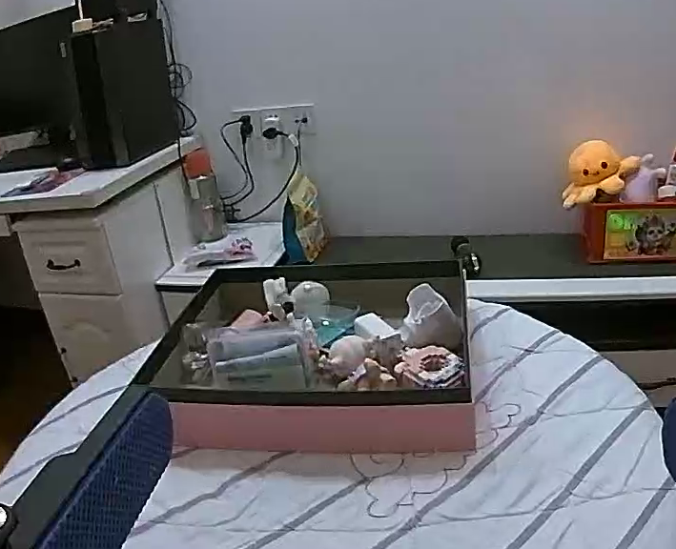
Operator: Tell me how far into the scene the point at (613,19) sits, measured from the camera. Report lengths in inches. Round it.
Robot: 51 in
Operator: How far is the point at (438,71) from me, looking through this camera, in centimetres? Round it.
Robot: 148 cm
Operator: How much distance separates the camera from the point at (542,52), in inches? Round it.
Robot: 55 in
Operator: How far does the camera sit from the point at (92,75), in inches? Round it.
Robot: 54 in
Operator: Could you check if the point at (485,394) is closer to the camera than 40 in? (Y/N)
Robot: Y
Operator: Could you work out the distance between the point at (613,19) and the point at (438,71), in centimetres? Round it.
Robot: 49 cm
